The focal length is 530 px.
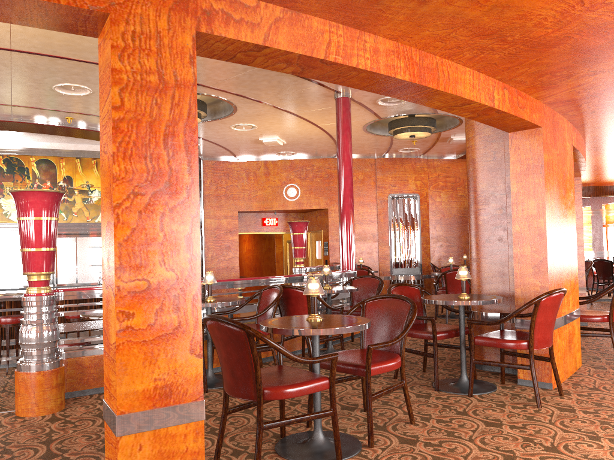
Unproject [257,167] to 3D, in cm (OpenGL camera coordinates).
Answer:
(-109, 154, -1172)

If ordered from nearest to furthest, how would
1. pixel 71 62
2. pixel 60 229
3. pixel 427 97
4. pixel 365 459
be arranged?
1. pixel 365 459
2. pixel 427 97
3. pixel 71 62
4. pixel 60 229

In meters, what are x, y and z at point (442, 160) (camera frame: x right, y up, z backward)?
(3.08, 1.75, -12.13)

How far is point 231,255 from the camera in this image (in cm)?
1163

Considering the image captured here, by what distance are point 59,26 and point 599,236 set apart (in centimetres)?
1062

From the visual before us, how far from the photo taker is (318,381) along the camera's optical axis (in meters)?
2.78

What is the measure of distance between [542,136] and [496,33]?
1.63m

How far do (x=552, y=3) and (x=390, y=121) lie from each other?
255 inches

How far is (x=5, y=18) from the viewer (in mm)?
2049

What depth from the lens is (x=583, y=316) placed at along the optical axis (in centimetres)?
502

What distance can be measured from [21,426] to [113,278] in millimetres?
2232

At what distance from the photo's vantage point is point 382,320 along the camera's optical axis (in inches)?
142

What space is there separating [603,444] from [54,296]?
3.74m

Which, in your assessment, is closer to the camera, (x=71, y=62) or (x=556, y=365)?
(x=556, y=365)

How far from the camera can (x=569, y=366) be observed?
178 inches

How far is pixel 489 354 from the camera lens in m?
4.80

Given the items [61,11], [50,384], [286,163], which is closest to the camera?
[61,11]

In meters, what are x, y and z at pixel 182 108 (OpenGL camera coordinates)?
(-0.51, 0.53, -2.16)

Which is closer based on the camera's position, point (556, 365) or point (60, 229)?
point (556, 365)

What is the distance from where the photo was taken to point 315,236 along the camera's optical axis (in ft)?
40.9

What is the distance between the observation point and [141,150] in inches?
81.4

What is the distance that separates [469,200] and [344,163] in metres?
2.33

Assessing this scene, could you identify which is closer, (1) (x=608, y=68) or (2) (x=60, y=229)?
(1) (x=608, y=68)
